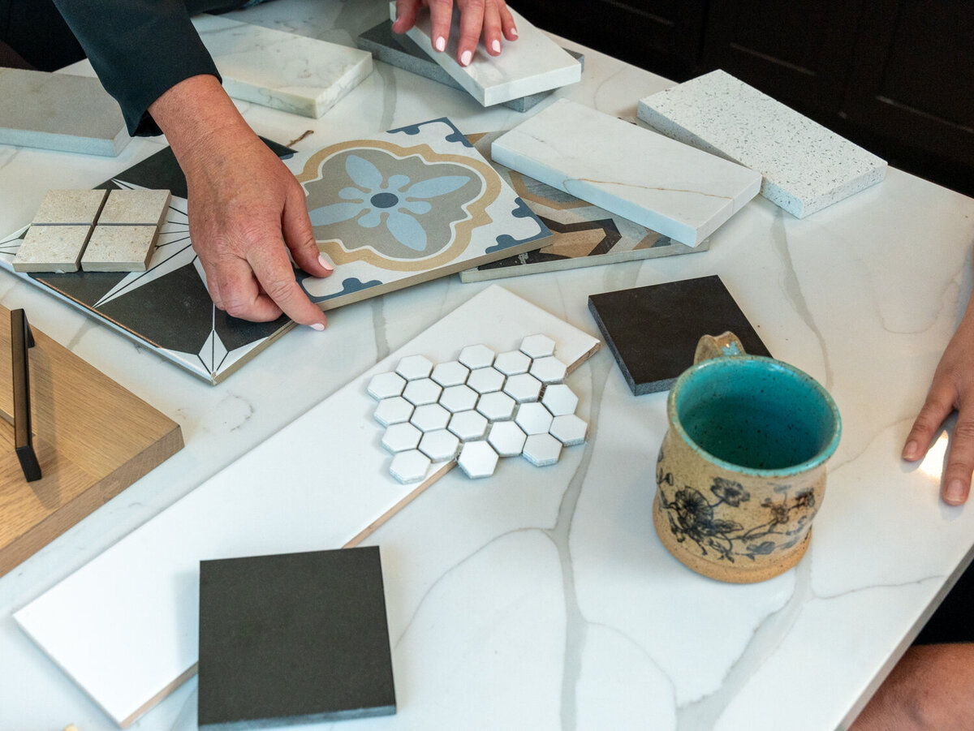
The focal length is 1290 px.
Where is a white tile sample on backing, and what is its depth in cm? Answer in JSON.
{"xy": [627, 169], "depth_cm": 93.6}
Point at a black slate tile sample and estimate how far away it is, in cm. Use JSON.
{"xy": [666, 327], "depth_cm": 83.1}
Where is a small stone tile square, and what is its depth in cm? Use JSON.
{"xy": [120, 248], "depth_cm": 87.8}
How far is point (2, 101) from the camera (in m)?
1.032
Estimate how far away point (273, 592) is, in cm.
69.2
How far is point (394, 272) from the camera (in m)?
0.871
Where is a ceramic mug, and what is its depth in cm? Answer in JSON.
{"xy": [742, 463], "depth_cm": 72.5}
